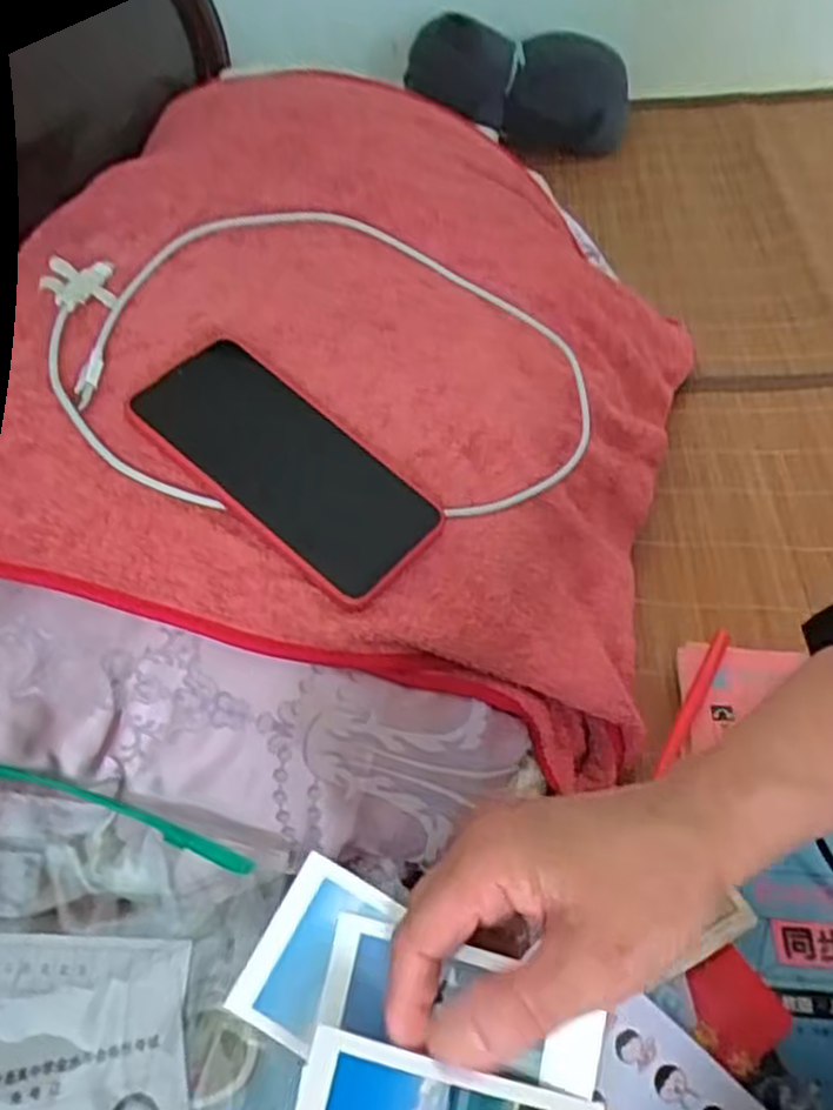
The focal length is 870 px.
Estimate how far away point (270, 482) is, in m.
0.447
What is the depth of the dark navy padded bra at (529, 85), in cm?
123.6
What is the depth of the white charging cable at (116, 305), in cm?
51.6
